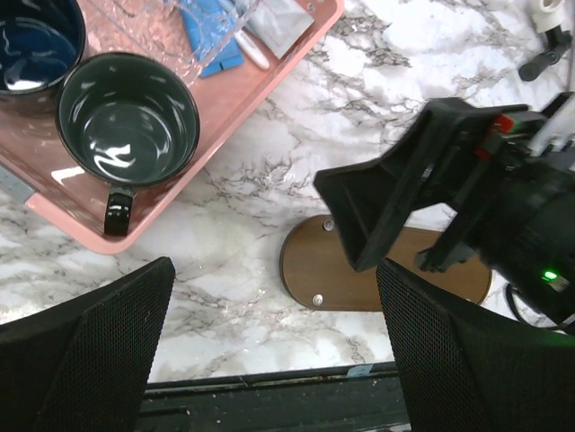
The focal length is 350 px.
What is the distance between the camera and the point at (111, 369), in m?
I'd say 0.096 meters.

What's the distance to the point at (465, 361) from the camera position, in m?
0.075 meters, roughly.

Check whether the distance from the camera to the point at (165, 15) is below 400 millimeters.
Yep.

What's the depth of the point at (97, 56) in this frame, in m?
Depth: 0.226 meters.

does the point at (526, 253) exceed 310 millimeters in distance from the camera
Nope.

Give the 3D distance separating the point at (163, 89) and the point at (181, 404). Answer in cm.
Best guess: 28.5 centimeters.

